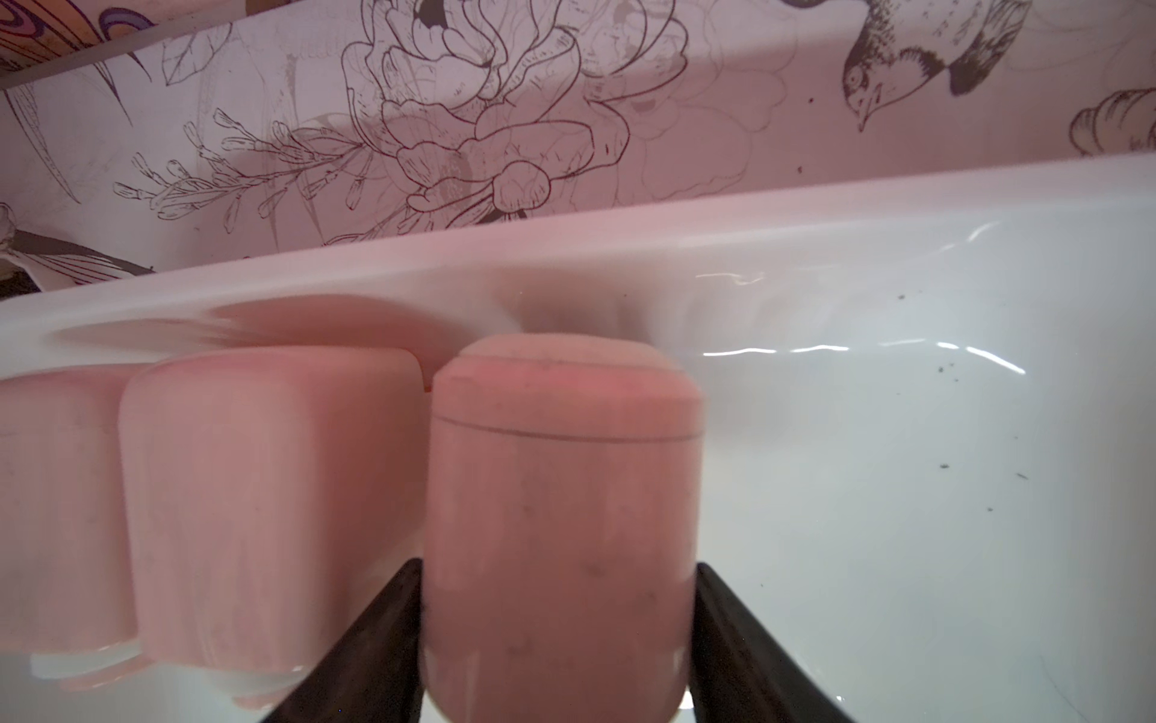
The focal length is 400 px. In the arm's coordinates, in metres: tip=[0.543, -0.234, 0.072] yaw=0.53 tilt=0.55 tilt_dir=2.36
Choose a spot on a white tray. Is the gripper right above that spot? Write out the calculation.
White tray: at (929, 483)
Where the gripper would land: (581, 514)
Error right in the image ≈ 0.105 m
Error up in the image ≈ 0.016 m
Image right, in the arm's axes = (cos(yaw), sin(yaw)) = (cos(0.53), sin(0.53)) = (0.863, 0.506)
Image up, in the arm's axes = (-sin(yaw), cos(yaw)) = (-0.506, 0.863)
Move = error right × image right + error up × image up = 0.105 × (0.863, 0.506) + 0.016 × (-0.506, 0.863) = (0.083, 0.067) m
Target = tip + move = (0.543, -0.234) + (0.083, 0.067) = (0.626, -0.167) m
Length of the move = √(0.083² + 0.067²) = 0.107 m
Lined up (within 0.02 m)? 0.107 ≥ 0.02, so no
